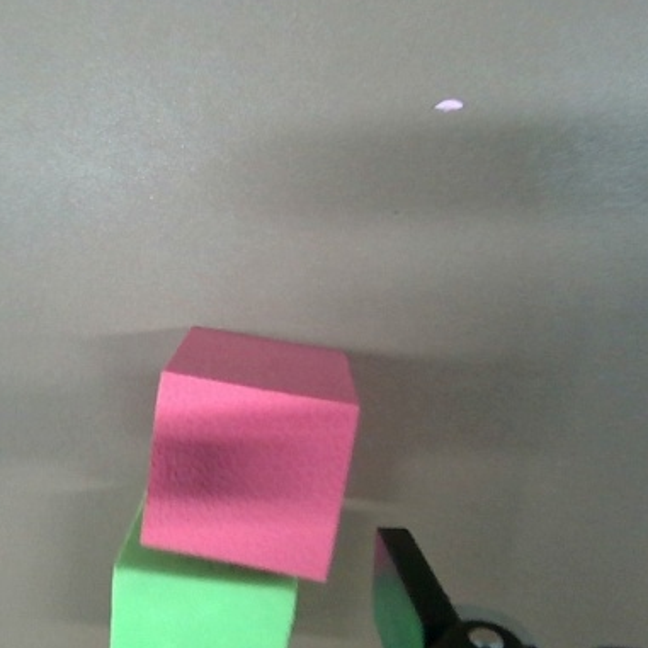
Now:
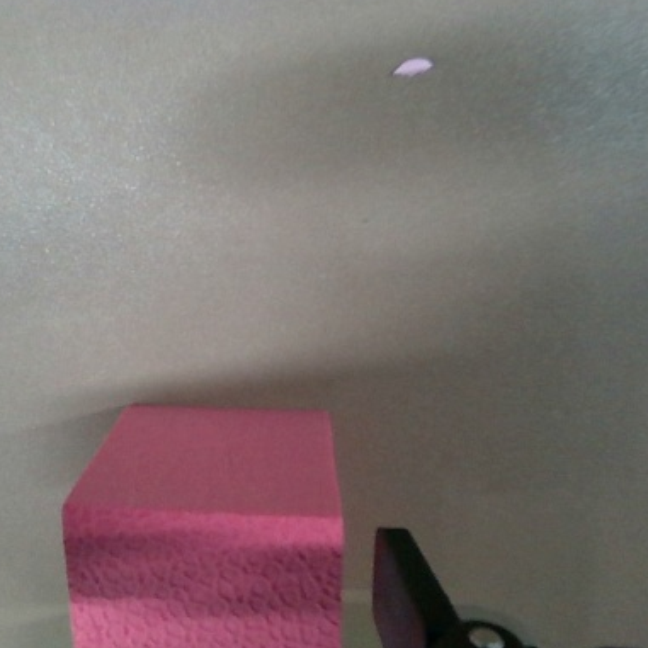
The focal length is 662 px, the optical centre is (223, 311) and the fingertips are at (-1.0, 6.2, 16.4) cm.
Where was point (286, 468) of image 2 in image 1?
[314, 374]
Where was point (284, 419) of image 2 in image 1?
[312, 351]
